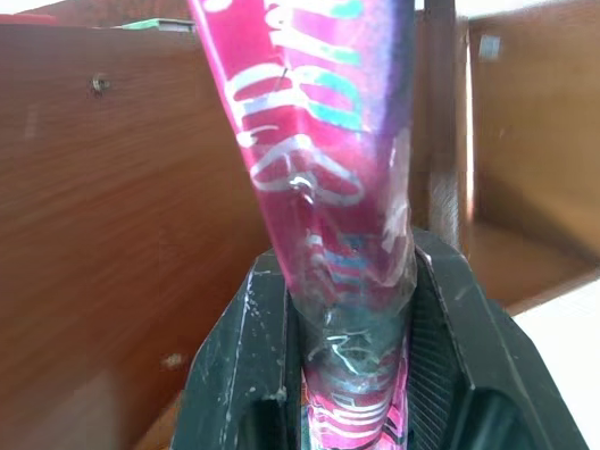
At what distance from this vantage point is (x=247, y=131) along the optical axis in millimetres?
59

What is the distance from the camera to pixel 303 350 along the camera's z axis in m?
0.070

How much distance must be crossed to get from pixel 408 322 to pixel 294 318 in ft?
0.059

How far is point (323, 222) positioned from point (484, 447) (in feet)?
0.124

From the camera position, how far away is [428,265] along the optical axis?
0.074 m

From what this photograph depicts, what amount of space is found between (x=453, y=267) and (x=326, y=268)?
0.026m

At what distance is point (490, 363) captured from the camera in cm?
6.0

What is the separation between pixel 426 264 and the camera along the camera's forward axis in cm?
7.4

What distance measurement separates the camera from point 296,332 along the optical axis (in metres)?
0.068

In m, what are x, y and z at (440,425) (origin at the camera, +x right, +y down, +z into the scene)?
(0.020, 0.029, 0.064)

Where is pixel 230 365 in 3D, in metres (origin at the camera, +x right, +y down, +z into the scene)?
(-0.009, 0.019, 0.061)

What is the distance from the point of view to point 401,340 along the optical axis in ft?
0.229

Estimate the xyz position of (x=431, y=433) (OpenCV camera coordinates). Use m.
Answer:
(0.020, 0.032, 0.067)

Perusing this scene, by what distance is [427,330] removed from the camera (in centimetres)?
6.8

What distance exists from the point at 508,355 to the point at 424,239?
27mm

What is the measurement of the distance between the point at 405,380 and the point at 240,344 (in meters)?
0.031

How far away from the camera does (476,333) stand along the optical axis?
63 millimetres

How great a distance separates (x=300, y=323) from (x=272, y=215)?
1.9cm
